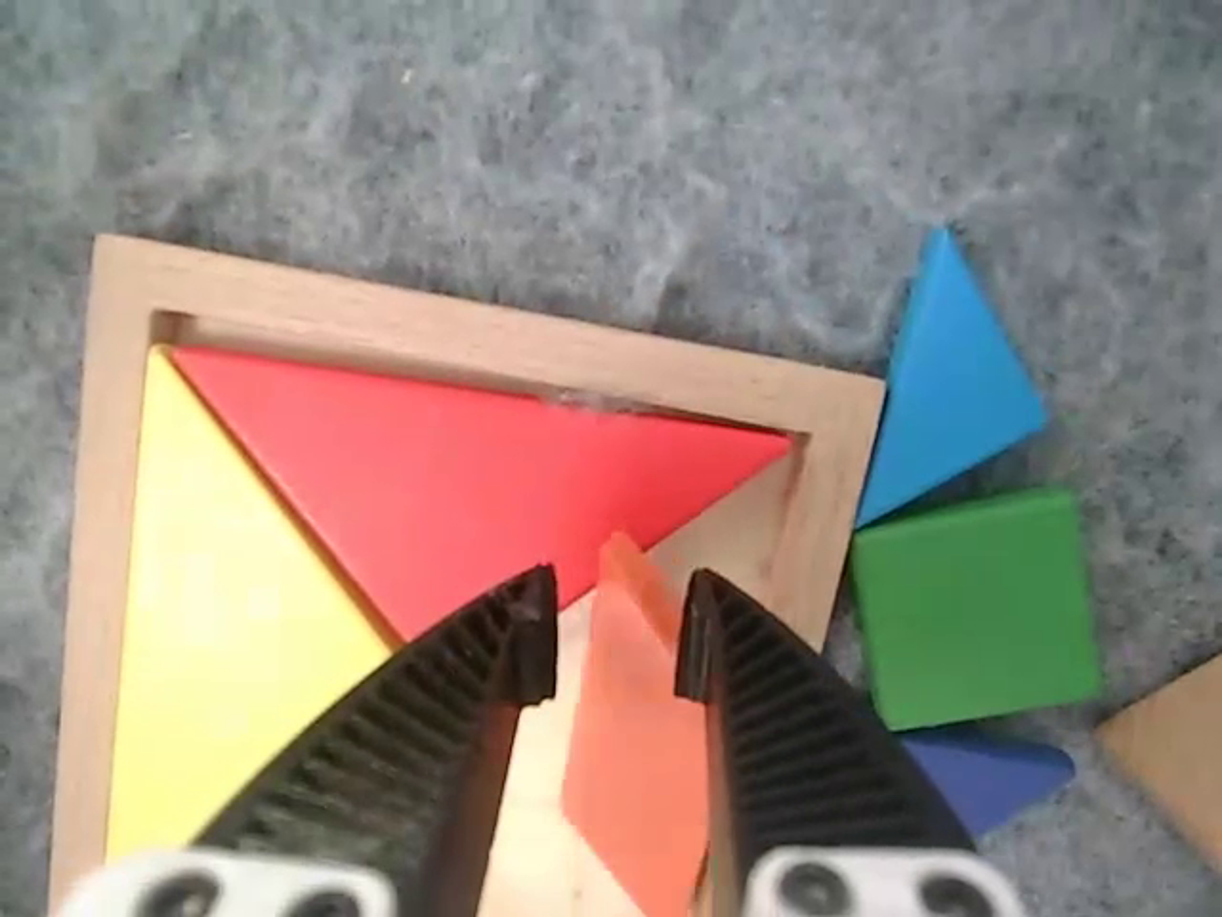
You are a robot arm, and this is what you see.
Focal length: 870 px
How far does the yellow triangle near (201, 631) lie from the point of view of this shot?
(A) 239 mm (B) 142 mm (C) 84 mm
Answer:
(B)
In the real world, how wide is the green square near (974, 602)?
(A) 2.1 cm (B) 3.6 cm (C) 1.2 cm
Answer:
(B)
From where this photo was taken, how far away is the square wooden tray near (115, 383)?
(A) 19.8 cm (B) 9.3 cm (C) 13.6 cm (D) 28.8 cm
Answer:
(C)
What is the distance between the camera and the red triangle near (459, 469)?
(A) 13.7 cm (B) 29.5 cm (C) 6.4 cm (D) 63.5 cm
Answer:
(A)
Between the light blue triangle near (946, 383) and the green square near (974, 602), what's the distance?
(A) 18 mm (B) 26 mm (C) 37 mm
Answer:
(C)
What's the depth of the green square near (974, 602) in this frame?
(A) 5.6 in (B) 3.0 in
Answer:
(A)
